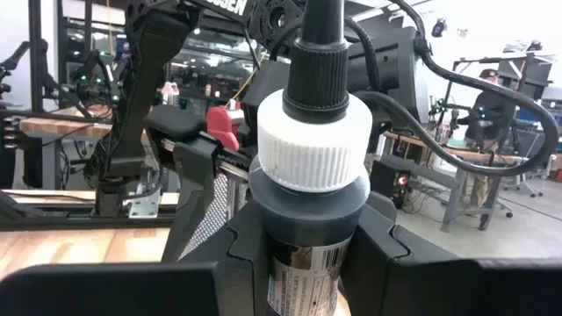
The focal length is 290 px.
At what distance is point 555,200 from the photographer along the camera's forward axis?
13.400ft

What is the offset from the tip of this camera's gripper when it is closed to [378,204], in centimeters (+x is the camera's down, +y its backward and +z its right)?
(1.3, -7.9, 5.4)

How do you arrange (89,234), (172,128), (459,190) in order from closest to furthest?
1. (172,128)
2. (89,234)
3. (459,190)

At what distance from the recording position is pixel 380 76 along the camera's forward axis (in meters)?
0.210

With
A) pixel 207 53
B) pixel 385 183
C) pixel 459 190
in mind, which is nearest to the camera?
pixel 459 190

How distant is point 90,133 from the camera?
1348mm

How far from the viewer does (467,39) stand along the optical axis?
4261mm

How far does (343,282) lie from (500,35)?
5.568 metres

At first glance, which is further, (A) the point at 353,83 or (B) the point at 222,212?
(B) the point at 222,212

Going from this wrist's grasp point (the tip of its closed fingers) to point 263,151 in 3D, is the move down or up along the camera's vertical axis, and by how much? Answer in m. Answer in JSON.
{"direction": "up", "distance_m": 0.020}

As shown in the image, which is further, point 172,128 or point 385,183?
point 385,183

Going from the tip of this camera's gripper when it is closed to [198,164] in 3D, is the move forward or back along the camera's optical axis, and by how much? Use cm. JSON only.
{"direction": "forward", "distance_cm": 8.8}

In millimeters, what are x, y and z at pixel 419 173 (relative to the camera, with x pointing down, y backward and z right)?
(195, -3188, 1558)

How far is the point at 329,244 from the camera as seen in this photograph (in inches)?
2.82

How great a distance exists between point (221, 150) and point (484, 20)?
5404mm

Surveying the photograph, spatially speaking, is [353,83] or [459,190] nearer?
[353,83]

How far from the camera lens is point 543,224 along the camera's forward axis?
3388 mm

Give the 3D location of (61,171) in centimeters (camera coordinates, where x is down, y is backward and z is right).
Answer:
(7.7, -138.0, -107.0)

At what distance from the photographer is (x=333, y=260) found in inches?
3.03

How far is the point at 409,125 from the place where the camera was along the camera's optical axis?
205 mm

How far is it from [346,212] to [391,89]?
0.555 feet

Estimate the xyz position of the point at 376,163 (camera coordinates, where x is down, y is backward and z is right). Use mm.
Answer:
(94, -3442, 1157)

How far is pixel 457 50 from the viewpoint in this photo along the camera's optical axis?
4282 mm

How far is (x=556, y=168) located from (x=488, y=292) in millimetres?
6494

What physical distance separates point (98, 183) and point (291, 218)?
0.552 m

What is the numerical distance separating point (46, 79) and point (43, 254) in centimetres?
139.3

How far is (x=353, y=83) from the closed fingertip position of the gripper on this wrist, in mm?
142
